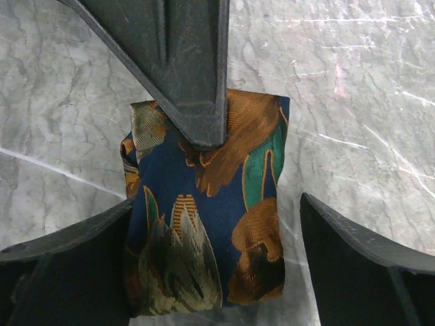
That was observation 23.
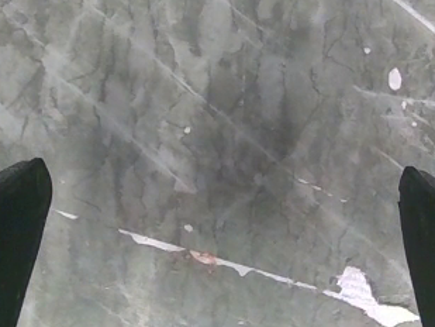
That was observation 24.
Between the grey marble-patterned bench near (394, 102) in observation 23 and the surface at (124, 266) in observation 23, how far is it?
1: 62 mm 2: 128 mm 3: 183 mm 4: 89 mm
3
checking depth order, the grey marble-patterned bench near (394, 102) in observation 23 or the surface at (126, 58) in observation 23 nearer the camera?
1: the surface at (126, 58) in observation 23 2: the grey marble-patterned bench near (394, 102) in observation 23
1
